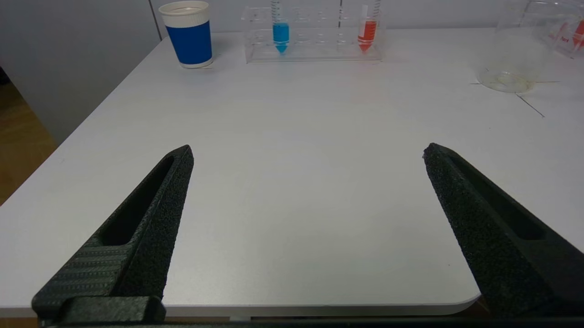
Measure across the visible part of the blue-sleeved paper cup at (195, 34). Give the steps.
Physical span ≈ 6.3 cm
Opposite edges: (169, 36), (210, 33)
Apparent span = √((210 - 169)² + (36 - 33)²) = 41 px
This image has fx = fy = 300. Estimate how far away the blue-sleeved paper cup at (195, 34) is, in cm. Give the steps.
Distance from the camera = focal length · physical span / apparent span = 300 · 6.3 / 41 = 46.1 cm
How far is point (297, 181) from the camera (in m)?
0.295
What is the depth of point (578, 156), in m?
0.312
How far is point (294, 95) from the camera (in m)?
0.428
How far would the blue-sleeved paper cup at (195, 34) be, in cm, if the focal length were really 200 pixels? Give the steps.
Distance from the camera = focal length · physical span / apparent span = 200 · 6.3 / 41 = 30.7 cm
